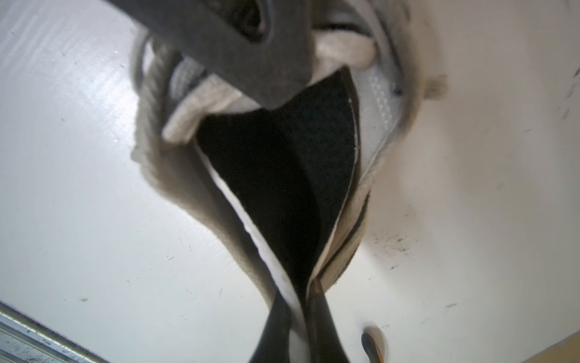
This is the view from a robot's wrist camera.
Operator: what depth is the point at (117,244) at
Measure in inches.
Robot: 7
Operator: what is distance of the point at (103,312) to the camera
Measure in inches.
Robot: 8
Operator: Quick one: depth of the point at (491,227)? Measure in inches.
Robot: 8
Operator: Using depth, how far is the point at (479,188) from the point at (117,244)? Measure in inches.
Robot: 13
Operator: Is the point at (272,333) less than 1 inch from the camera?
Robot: nope
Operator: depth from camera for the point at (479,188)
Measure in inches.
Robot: 8
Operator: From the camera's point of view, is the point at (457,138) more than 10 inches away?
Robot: nope
